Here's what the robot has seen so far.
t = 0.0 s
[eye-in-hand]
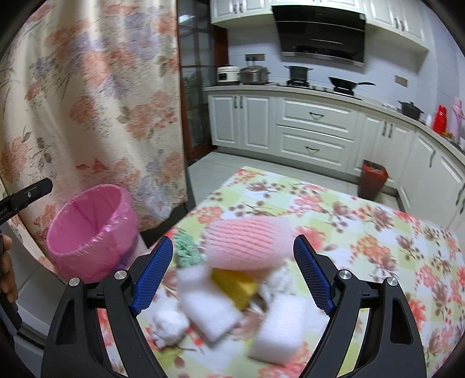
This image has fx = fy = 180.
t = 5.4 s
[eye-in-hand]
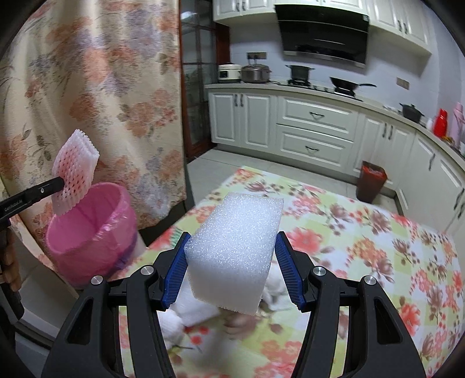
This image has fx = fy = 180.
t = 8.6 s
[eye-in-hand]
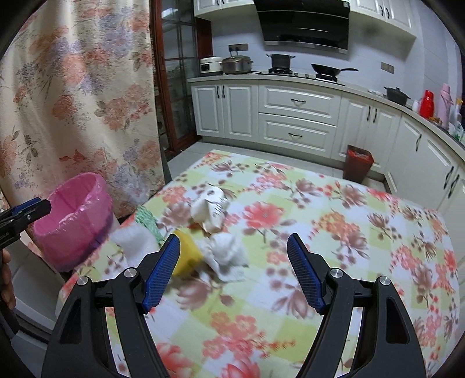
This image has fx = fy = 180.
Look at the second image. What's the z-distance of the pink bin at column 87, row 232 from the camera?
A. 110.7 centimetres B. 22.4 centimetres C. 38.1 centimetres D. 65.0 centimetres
C.

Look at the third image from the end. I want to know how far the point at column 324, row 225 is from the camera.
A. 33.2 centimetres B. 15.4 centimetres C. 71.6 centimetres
A.

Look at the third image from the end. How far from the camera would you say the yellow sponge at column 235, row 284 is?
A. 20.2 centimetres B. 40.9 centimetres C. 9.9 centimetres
A.

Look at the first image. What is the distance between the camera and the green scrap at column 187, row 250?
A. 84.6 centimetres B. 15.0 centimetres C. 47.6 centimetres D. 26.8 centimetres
D.

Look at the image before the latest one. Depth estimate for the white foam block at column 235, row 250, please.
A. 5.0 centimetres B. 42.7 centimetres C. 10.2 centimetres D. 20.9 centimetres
C.

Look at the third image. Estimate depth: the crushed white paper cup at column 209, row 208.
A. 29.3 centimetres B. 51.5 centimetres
A.

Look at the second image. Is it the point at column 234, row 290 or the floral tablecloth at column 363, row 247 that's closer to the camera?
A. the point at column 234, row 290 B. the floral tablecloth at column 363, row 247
A.

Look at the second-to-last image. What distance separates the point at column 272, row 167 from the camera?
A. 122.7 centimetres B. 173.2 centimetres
B.

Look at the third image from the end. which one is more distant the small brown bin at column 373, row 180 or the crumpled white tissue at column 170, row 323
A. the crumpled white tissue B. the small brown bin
B.

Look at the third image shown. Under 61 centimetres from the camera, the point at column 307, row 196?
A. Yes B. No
A.

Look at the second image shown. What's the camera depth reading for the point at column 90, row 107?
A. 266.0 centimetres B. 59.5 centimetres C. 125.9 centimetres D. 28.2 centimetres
D.

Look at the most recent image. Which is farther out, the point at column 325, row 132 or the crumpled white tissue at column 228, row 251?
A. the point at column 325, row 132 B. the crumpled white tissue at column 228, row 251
A.

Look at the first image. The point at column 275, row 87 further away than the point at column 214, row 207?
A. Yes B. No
A.

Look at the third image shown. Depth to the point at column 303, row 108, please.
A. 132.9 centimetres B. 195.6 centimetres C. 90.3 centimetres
A.

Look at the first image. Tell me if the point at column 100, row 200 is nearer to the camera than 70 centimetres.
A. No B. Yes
B.

